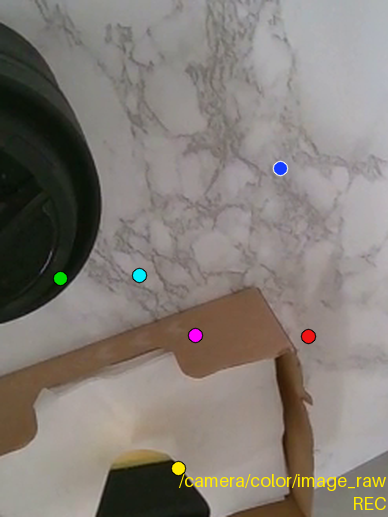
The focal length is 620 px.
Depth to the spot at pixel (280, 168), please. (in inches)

Approximately 13.1in.

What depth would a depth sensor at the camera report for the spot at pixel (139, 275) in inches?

Approximately 13.6in.

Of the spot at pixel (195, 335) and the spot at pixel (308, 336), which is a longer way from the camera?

The spot at pixel (308, 336).

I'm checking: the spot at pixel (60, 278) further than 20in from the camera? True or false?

False.

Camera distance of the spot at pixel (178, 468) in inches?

Approximately 13.3in.

